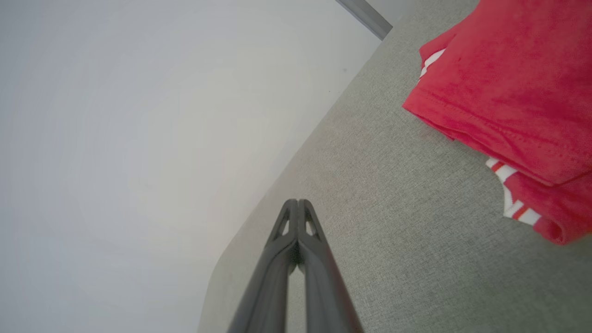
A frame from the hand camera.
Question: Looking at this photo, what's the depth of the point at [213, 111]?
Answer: 0.619 metres

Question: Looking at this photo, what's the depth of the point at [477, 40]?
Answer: 0.151 metres

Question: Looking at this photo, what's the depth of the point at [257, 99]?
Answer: 0.612 metres

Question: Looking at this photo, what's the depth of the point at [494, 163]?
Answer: 0.143 metres

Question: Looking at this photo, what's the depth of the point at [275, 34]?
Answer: 0.525 metres

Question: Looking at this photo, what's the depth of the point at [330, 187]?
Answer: 0.294 metres

